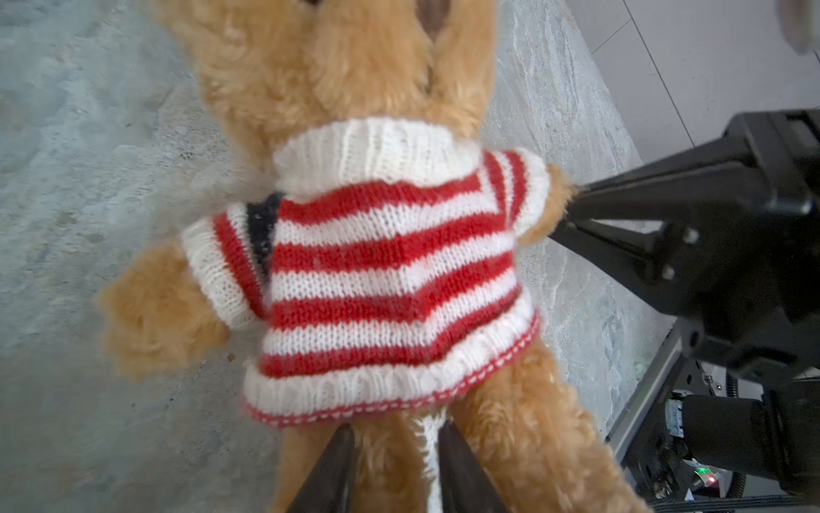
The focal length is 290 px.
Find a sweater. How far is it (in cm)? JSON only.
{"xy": [368, 260], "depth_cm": 8.4}
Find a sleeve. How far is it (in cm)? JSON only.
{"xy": [519, 177], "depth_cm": 13.8}
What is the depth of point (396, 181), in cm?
8.5
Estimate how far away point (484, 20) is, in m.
0.096
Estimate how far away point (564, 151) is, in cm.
35.5
